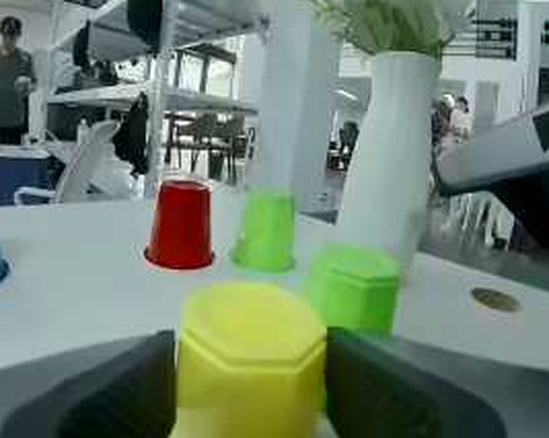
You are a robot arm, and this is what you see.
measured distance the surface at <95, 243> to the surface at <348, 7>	35.6 cm
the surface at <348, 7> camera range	26.0 cm
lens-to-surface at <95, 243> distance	29.7 cm
